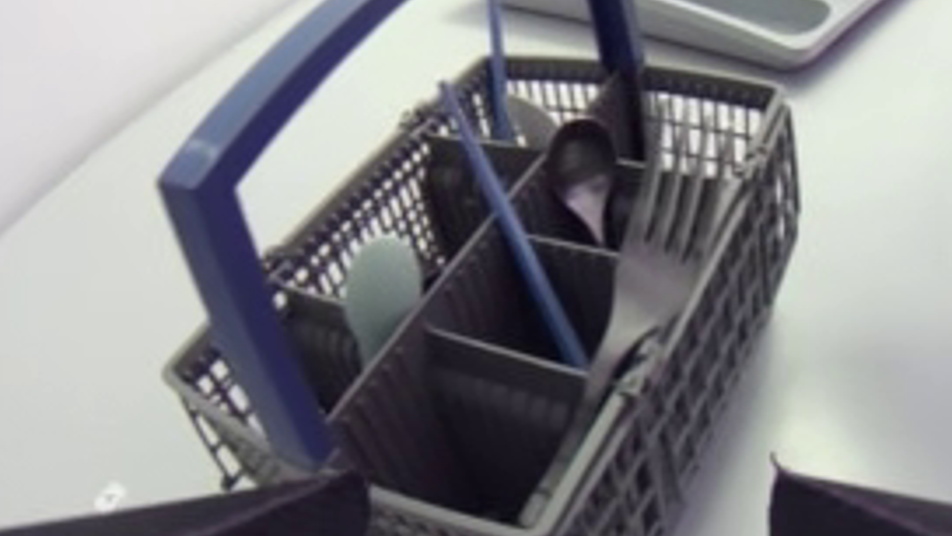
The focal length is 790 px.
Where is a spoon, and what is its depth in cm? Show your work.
Pixel: (579, 155)
Edges: (579, 120), (579, 218)
Apparent size = 218 − 120 = 98 px
Real size ≈ 3.7 cm
Distance from the camera = focal length × real size ÷ apparent size = 790 × 3.7 ÷ 98 = 29.8 cm
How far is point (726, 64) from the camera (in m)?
0.568
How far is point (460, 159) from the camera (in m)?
0.338
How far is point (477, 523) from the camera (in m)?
0.191
